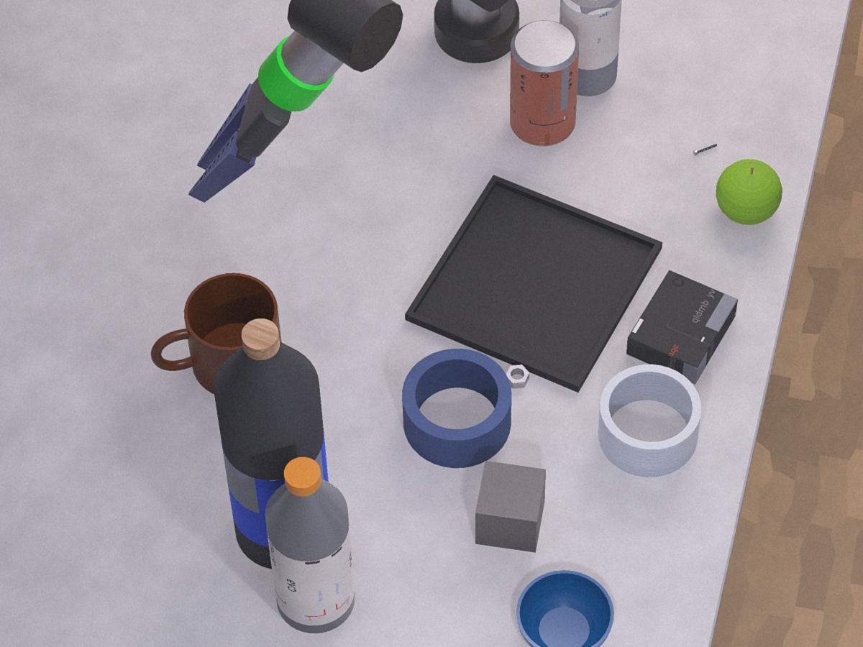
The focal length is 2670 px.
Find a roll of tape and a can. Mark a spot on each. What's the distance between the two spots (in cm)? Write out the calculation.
Roll of tape: pixel (457, 375), depth ≈ 247.7 cm
Can: pixel (544, 83), depth ≈ 256.9 cm
Offset across the image ≈ 29.3 cm
Depth offset = 256.9 - 247.7 = 9.2 cm
Total distance = √(offset across the image² + depth offset²) = √(29.3² + 9.2²) = 30.7 cm
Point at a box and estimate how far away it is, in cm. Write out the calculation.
Location: (682, 326)
Opposite edges: (647, 306), (717, 347)
Span in pixels = √((717 - 647)² + (347 - 306)²) = 81 px
Real span ≈ 7.6 cm
Depth = focal length · real span / span in pixels = 2670 · 7.6 / 81 = 250.5 cm
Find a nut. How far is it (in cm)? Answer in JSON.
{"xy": [518, 371], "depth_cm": 249.7}
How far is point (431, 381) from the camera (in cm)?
247.0
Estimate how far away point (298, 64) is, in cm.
227.4
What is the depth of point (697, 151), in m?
2.643
